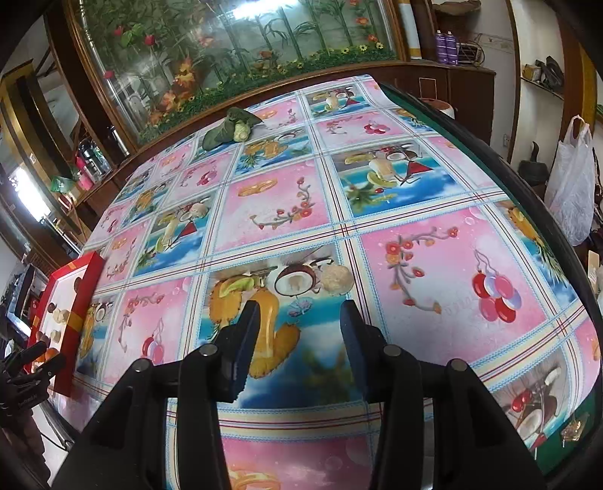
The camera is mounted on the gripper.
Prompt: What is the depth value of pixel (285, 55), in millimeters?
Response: 965 mm

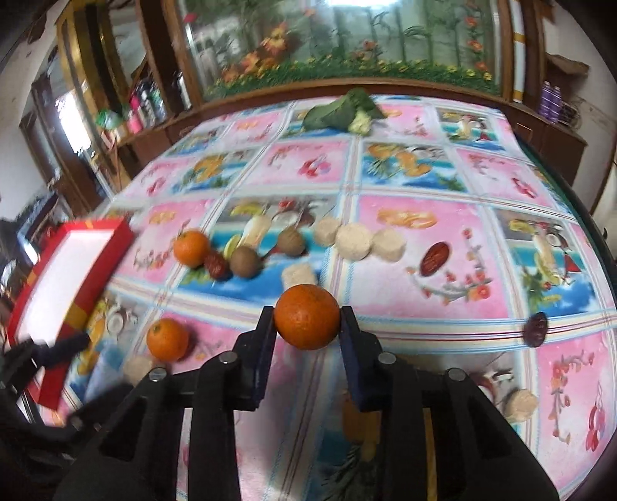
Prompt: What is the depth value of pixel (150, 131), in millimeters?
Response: 1155 mm

